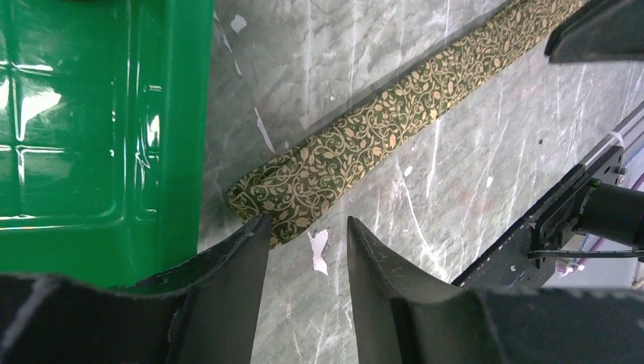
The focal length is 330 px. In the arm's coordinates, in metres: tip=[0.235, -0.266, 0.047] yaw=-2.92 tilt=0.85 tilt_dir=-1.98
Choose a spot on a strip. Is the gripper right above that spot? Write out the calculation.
Strip: pixel (294, 187)
Spot straight below the gripper: (297, 216)
Offset right in the picture ≈ 0.000 m
Offset up in the picture ≈ 0.013 m
Picture right, in the arm's axes = (cos(yaw), sin(yaw)) = (cos(-2.92), sin(-2.92)) = (-0.976, -0.220)
Picture up, in the arm's axes = (-sin(yaw), cos(yaw)) = (0.220, -0.976)
Move = offset right × picture right + offset up × picture up = 0.000 × (-0.976, -0.220) + 0.013 × (0.220, -0.976) = (0.003, -0.013) m
Target = tip + move = (0.235, -0.266) + (0.003, -0.013) = (0.238, -0.279) m
Length of the move = √(0.003² + (-0.013)²) = 0.013 m
Lined up (within 0.02 m)? 0.013 < 0.02, so yes
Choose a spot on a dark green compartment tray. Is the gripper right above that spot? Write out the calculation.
Dark green compartment tray: pixel (105, 58)
Spot straight below the gripper: (297, 216)
Offset right in the picture ≈ -0.070 m
Offset up in the picture ≈ 0.068 m
Picture right, in the arm's axes = (cos(yaw), sin(yaw)) = (cos(-2.92), sin(-2.92)) = (-0.976, -0.220)
Picture up, in the arm's axes = (-sin(yaw), cos(yaw)) = (0.220, -0.976)
Move = offset right × picture right + offset up × picture up = -0.070 × (-0.976, -0.220) + 0.068 × (0.220, -0.976) = (0.083, -0.051) m
Target = tip + move = (0.235, -0.266) + (0.083, -0.051) = (0.318, -0.317) m
Length of the move = √(0.083² + (-0.051)²) = 0.097 m
Lined up (within 0.02 m)? 0.097 ≥ 0.02, so no
